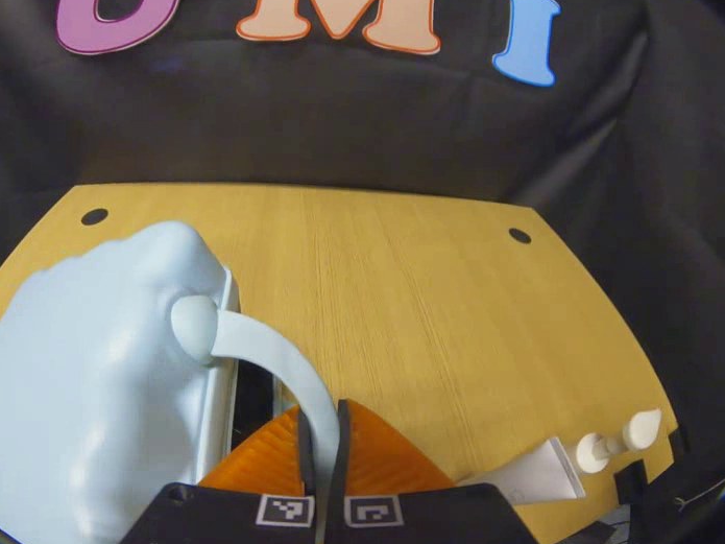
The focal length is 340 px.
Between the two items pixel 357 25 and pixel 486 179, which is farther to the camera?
pixel 486 179

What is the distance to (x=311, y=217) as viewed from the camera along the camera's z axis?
56.5 centimetres

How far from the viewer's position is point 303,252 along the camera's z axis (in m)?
0.494

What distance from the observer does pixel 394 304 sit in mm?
445

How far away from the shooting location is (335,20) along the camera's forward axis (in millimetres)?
383

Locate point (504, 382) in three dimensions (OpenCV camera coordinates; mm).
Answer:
(181, 156, 372)

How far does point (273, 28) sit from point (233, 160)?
0.292 meters

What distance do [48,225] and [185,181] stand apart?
1.014 feet

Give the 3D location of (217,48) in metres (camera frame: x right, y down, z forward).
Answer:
(-0.220, -0.406, 0.380)

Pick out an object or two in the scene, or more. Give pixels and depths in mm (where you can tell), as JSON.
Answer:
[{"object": "wooden tabletop", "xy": [416, 304], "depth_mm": 452}, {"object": "white tube", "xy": [531, 476]}, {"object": "white pump bottle", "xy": [620, 440]}, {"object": "suitcase", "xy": [82, 408]}]

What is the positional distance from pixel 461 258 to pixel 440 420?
1.048 ft

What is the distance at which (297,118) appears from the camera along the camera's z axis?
0.520 metres

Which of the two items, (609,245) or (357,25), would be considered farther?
(609,245)

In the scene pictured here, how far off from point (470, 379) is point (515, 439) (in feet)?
0.339

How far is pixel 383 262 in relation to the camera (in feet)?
1.665

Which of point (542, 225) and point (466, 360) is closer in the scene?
point (466, 360)

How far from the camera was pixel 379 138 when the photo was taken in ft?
1.897

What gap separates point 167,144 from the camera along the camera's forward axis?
1.654 feet
